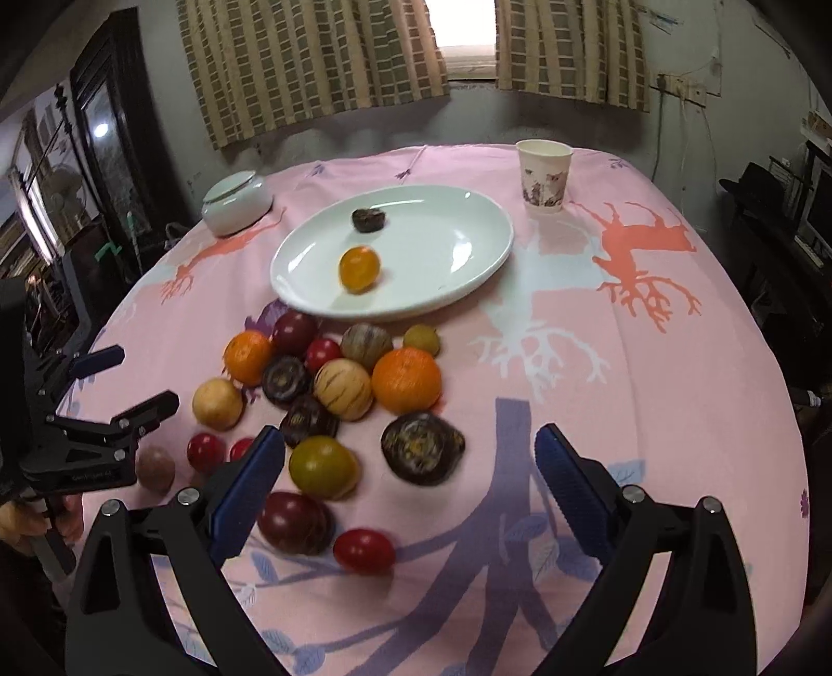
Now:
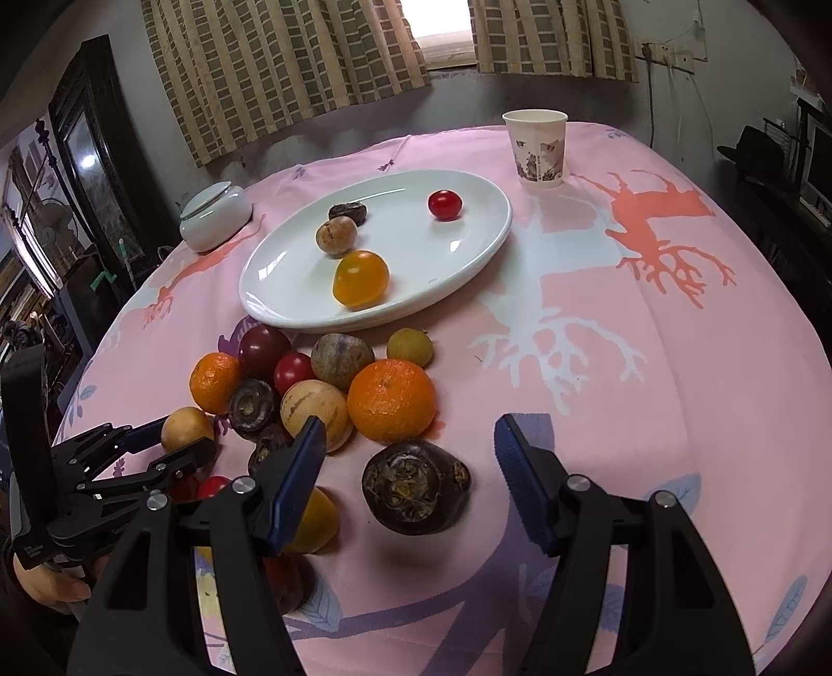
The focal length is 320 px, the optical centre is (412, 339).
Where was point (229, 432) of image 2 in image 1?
[257, 401]
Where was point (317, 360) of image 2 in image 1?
[348, 345]
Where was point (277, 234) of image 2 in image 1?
[303, 230]
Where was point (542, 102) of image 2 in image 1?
[554, 121]
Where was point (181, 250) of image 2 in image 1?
[199, 231]
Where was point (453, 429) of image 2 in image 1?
[453, 406]
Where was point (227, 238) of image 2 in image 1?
[247, 225]
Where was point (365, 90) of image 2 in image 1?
[386, 93]
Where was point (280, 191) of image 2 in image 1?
[299, 185]
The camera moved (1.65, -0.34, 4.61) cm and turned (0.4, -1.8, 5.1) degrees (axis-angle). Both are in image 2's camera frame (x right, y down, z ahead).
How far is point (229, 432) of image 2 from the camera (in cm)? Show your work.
In image 1: (257, 401)
Lens distortion: too large to triangulate
Depth ~ 19.6 cm
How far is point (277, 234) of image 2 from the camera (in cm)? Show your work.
In image 1: (303, 230)
Lens distortion: too large to triangulate
Depth ~ 32.5 cm
